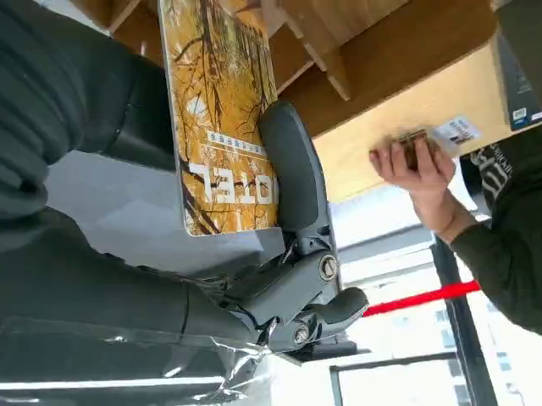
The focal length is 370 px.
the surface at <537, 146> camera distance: 26 in
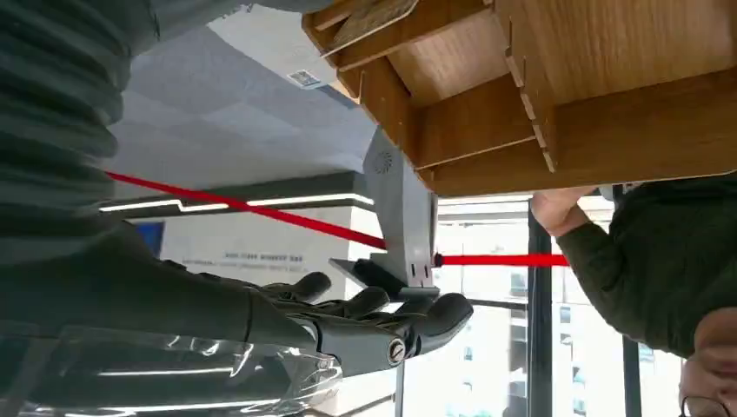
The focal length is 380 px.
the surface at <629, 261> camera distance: 30 in
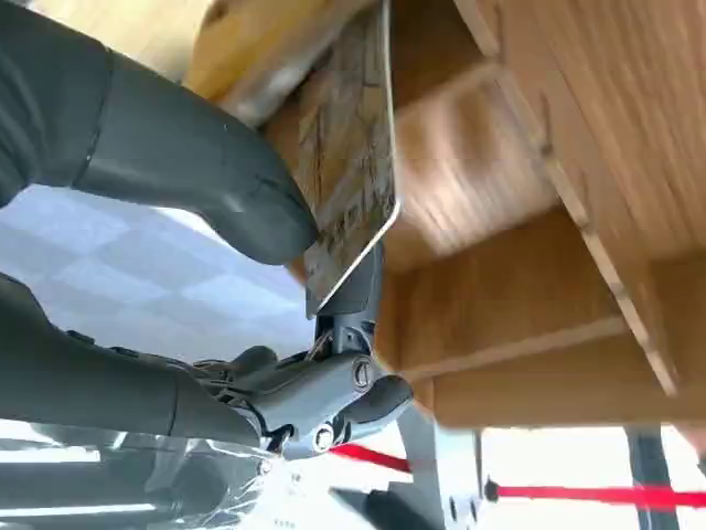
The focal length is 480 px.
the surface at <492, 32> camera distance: 4 in
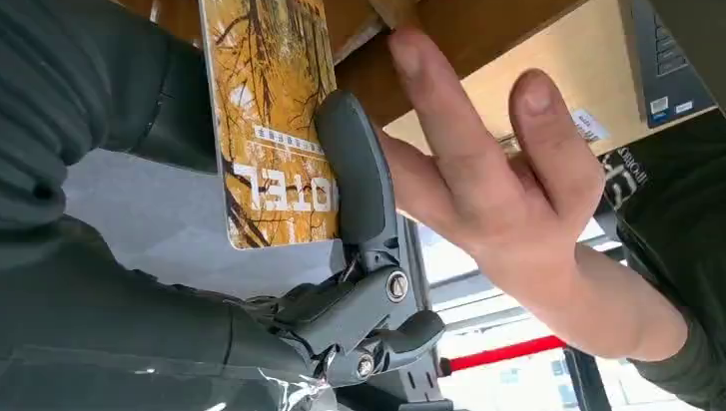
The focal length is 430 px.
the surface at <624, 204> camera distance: 29 in
